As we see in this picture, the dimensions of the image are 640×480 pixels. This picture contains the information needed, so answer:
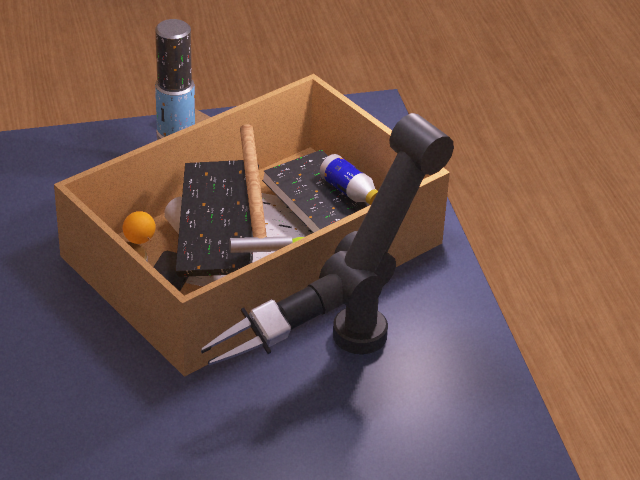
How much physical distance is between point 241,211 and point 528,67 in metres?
1.99

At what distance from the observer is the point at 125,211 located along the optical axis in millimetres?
3078

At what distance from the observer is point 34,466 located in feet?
8.68

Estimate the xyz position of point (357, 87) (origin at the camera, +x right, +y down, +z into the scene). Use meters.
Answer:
(0.107, -0.436, 4.666)

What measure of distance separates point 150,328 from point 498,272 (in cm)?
142.3

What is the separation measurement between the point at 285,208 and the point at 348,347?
1.367ft

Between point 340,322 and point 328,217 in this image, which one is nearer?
point 340,322

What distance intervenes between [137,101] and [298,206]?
5.221 ft

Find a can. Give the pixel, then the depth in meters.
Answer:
(174, 109), 3.106 meters

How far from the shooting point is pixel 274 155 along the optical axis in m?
3.27

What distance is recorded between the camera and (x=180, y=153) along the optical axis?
309.2 centimetres

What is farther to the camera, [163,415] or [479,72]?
[479,72]

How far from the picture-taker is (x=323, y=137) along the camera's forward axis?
10.752 feet

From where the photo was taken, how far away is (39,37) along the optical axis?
4.81 meters

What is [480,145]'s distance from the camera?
14.665ft

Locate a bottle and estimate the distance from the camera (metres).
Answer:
(348, 179), 3.082 metres

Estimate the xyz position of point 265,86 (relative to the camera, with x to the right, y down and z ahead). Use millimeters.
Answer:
(-155, -438, 4655)

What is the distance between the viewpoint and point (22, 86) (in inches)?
181.74

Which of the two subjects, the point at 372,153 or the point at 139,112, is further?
the point at 139,112
